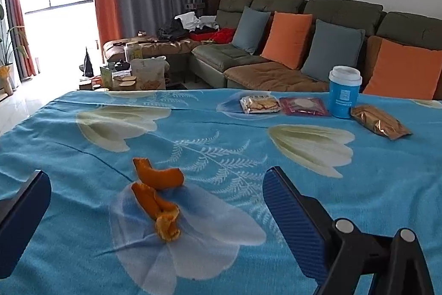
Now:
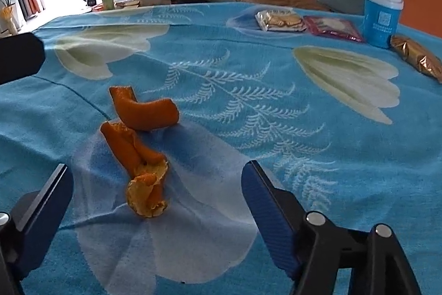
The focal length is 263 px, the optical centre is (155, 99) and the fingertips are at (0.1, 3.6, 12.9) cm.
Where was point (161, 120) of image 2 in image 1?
[171, 182]
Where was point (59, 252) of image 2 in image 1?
[105, 267]
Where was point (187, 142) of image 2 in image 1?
[189, 198]
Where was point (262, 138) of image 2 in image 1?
[242, 193]
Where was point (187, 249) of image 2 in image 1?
[194, 260]
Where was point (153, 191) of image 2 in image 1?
[171, 224]
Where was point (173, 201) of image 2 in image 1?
[183, 233]
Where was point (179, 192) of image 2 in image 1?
[186, 228]
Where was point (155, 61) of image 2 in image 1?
[163, 140]
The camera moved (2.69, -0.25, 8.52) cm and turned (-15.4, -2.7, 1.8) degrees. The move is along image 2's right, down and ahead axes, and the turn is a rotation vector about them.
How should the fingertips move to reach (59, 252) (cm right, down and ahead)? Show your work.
In image 1: (105, 267)
Lens distortion: too large to triangulate
Depth ≈ 12.3 cm
Right of the camera ≈ -5.4 cm
Down from the camera ≈ 8.7 cm
From the fingertips = (right, down, depth) - fingertips = (-5.4, 8.7, 12.3) - (0.1, 3.6, 12.9) = (-5.5, 5.1, -0.6) cm
Between the fingers? no
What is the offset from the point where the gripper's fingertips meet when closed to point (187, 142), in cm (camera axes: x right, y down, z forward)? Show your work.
In image 1: (189, 198)
Lens distortion: too large to triangulate
Depth ≈ 18.0 cm
Right of the camera = (x - centre x) × depth / focal length = (187 - 155) × 18.0 / 263 = 2.2 cm
Down from the camera = (y - centre y) × depth / focal length = (142 - 99) × 18.0 / 263 = 2.9 cm
From the fingertips = (right, down, depth) - fingertips = (2.2, 2.9, 18.0) - (0.1, 3.6, 12.9) = (2.1, -0.7, 5.1) cm
Between the fingers? no
